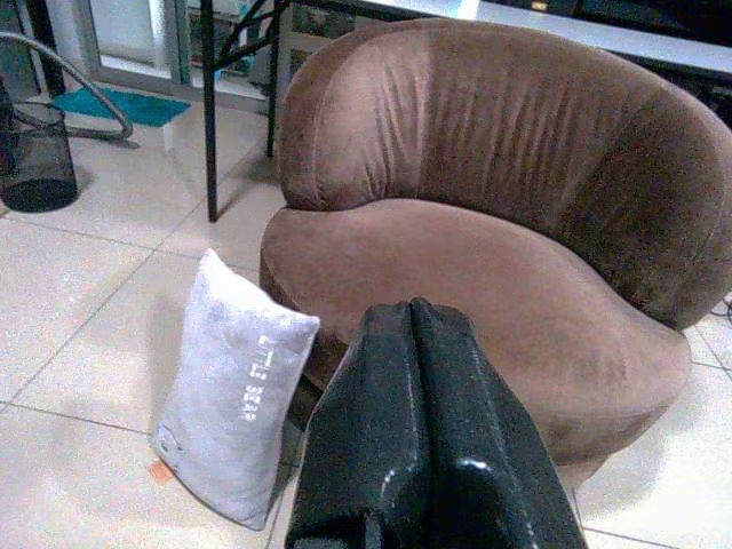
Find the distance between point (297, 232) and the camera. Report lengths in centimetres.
Around 81.6 cm
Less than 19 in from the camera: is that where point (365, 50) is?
No
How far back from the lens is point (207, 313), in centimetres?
Around 68.7 cm
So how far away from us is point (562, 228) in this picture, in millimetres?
Around 950 mm
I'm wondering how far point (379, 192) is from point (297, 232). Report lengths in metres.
Around 0.226 m
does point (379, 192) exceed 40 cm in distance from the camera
Yes
